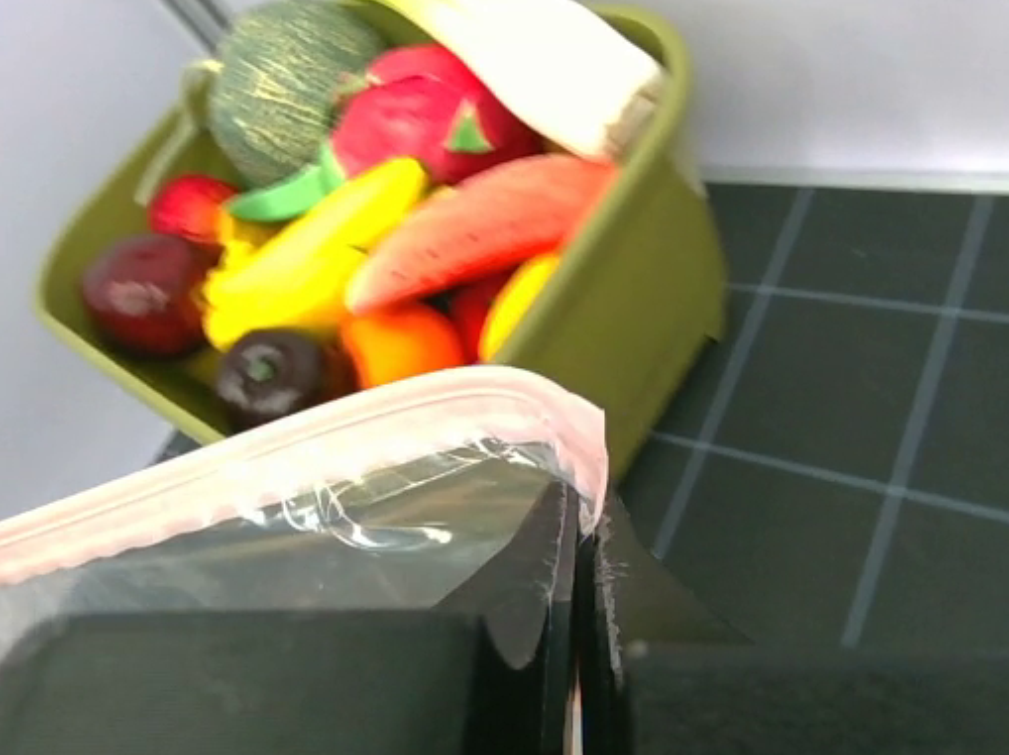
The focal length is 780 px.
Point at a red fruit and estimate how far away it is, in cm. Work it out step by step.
Position in the image: (139, 292)
Edges: (137, 354), (152, 234)
Apparent size = sqrt((152 - 137)^2 + (354 - 234)^2) = 121 px
Physical size ≈ 7.0 cm
Depth = focal length * physical size / apparent size = 780 * 7.0 / 121 = 45.1 cm
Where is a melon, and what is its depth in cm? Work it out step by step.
Position in the image: (288, 50)
Edges: (230, 158), (330, 1)
Apparent size = sqrt((330 - 230)^2 + (158 - 1)^2) = 186 px
Physical size ≈ 11.1 cm
Depth = focal length * physical size / apparent size = 780 * 11.1 / 186 = 46.5 cm
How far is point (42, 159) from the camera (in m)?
0.55
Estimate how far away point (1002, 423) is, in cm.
37.2
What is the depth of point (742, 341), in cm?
45.2
